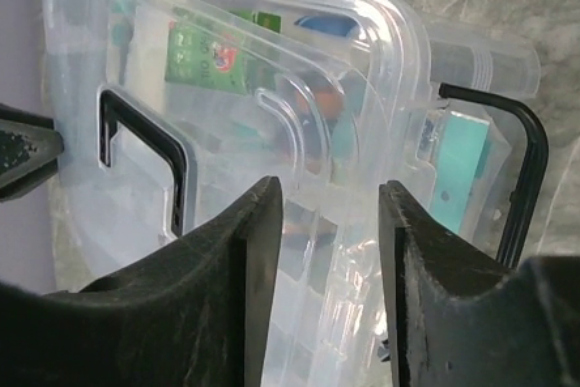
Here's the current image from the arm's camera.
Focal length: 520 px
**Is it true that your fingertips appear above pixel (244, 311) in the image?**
yes

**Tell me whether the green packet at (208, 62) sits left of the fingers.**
yes

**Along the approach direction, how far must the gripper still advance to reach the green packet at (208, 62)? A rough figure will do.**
roughly 7 cm

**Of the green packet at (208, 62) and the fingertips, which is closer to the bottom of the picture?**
the fingertips

